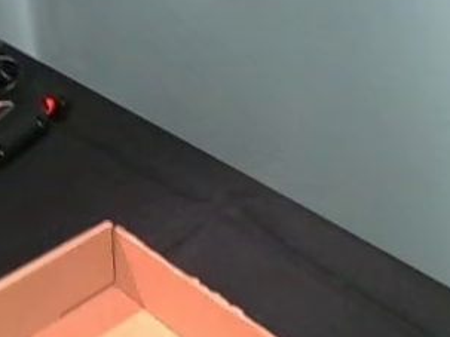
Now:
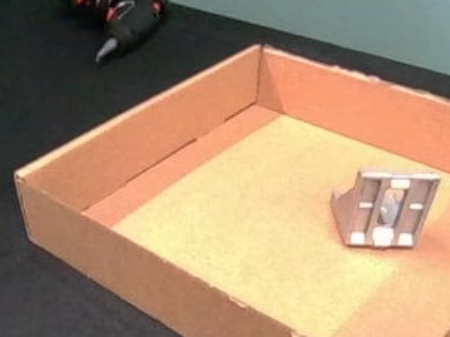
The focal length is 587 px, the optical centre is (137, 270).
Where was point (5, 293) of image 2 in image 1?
out of view
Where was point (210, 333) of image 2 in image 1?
out of view
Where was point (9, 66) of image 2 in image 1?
out of view
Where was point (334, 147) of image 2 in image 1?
out of view
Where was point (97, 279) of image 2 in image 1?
out of view
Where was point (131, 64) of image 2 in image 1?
out of view
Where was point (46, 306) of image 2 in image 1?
out of view
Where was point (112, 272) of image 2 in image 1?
out of view
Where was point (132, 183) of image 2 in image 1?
out of view
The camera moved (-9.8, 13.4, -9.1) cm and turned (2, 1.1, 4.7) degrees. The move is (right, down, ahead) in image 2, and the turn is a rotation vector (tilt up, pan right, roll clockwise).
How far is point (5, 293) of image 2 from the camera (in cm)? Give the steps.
Match in image 1: out of view, so can't triangulate
Depth ≈ 27.4 cm
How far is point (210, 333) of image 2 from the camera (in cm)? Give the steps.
Match in image 1: out of view, so can't triangulate
Depth ≈ 23.3 cm
